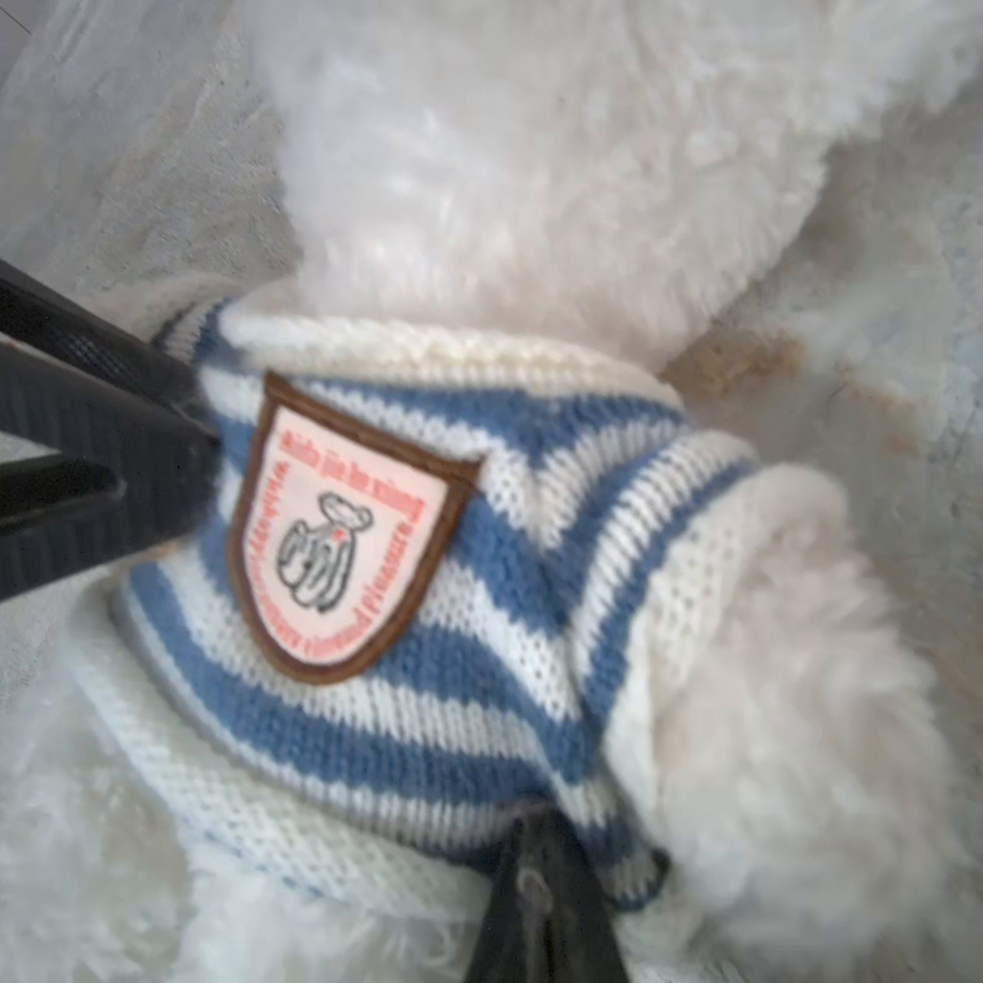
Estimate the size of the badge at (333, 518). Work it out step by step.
True size ≈ 3.5 cm
Opposite edges: (272, 659), (373, 428)
Size in the image = √((373 − 272)² + (659 − 428)²) = 252 px
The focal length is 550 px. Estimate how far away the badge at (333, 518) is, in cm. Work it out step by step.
Distance from the camera = focal length × true size / size in the image = 550 × 3.5 / 252 = 7.6 cm
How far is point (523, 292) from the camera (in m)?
0.085
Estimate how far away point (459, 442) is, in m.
0.075
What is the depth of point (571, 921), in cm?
6.9
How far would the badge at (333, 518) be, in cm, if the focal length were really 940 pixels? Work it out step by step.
Distance from the camera = focal length × true size / size in the image = 940 × 3.5 / 252 = 13.1 cm
